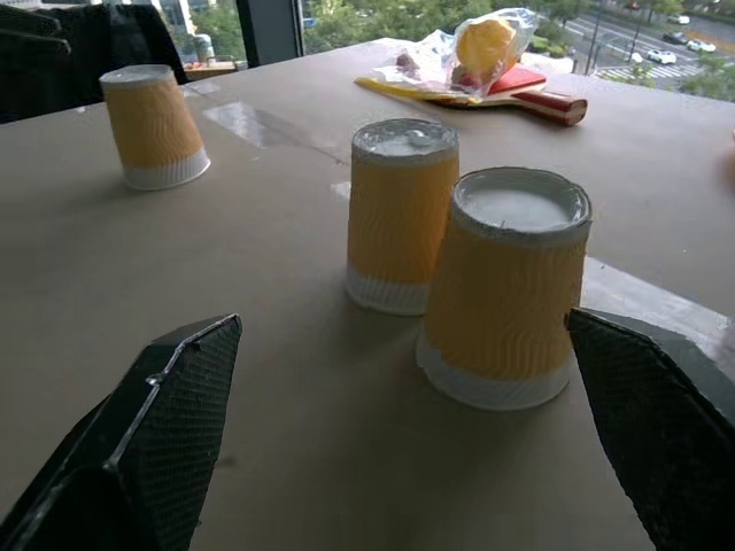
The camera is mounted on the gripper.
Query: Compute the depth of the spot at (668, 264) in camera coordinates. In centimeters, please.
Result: 26.0 cm
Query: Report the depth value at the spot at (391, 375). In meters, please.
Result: 0.210 m
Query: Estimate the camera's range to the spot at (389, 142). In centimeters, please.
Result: 22.1 cm
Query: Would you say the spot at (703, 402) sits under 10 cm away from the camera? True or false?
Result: true
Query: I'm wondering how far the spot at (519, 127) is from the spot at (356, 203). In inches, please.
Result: 11.7 in
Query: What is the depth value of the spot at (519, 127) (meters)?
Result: 0.457 m
